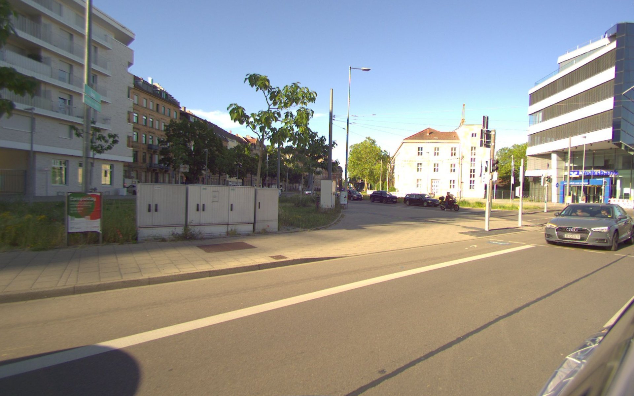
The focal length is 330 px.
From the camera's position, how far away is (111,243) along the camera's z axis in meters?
7.63

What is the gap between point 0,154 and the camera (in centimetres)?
2902

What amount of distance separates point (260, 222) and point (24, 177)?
29.7 metres

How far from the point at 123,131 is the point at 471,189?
6528cm

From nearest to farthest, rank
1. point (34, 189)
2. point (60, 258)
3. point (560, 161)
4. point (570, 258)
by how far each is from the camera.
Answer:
1. point (60, 258)
2. point (570, 258)
3. point (34, 189)
4. point (560, 161)

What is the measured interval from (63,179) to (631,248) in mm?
39894

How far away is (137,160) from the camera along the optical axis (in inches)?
2445

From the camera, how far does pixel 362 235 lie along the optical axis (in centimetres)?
1072

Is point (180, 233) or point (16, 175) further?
point (16, 175)

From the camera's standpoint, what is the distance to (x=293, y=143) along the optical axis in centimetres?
1419

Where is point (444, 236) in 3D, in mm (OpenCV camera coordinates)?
(4698, 1450, 11685)

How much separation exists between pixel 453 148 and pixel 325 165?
174 feet

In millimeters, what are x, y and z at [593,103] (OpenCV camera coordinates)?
(38092, -11841, 44504)

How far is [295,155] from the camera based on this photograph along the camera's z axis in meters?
22.6

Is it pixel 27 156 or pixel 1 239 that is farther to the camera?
pixel 27 156

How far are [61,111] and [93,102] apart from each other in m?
28.1

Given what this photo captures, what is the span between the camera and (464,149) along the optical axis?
233ft

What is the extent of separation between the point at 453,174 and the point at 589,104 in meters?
29.5

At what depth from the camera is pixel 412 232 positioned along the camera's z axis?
12.1m

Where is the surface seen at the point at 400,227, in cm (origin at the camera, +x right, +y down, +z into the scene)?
(356, 128, 1326)

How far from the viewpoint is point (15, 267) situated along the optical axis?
18.2 feet

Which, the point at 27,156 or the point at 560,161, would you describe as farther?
the point at 560,161

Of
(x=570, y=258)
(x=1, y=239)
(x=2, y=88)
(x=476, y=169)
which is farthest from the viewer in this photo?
(x=476, y=169)
